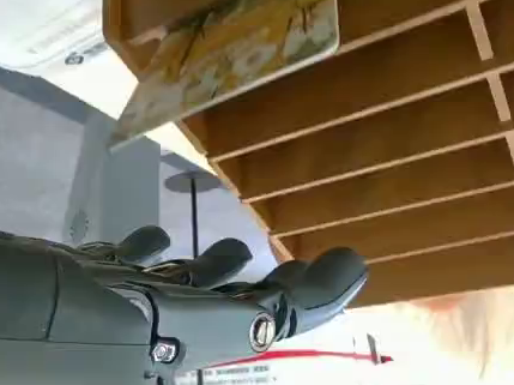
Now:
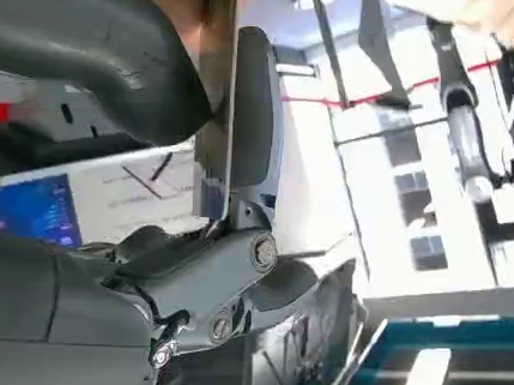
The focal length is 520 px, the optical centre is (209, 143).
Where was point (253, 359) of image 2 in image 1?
out of view
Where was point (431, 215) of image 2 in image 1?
out of view
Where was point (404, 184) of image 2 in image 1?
out of view
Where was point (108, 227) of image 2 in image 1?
out of view
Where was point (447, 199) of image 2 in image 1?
out of view
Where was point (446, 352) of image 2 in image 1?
out of view
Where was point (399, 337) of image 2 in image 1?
out of view
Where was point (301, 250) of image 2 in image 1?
out of view
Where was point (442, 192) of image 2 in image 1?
out of view
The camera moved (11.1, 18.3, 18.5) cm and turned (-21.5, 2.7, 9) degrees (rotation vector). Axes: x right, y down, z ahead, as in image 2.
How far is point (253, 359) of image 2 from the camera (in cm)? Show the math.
Match in image 1: out of view, so can't triangulate
Depth ≈ 253.7 cm
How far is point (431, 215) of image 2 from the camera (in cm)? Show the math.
Match in image 1: out of view, so can't triangulate
Depth ≈ 549.7 cm
